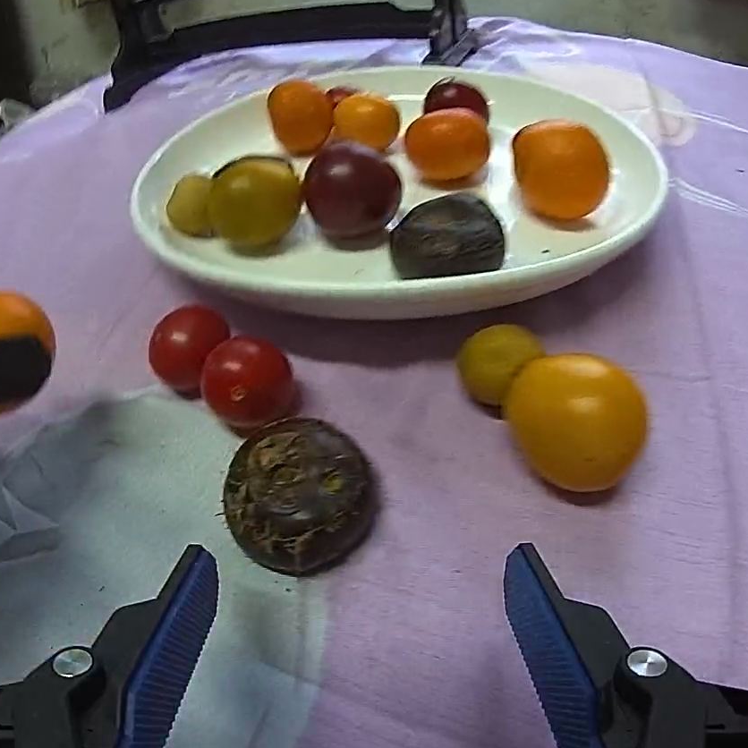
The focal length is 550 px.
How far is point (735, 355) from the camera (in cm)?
17.1
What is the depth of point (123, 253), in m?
0.26
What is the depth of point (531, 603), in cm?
9.8
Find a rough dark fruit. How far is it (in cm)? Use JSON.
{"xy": [298, 492], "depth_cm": 13.7}
